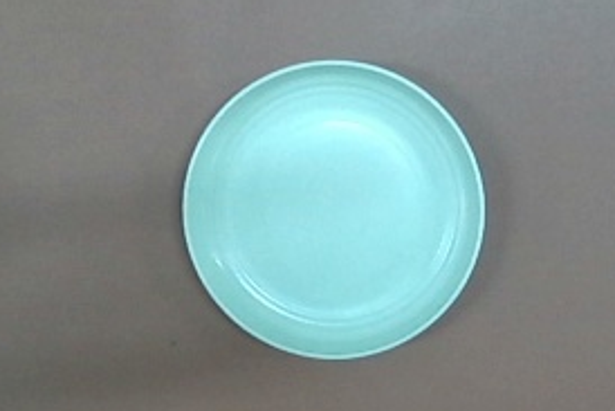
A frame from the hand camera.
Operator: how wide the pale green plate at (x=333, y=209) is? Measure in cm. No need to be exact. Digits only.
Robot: 20
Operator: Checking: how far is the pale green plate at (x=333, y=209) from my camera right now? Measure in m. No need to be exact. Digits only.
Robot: 0.58
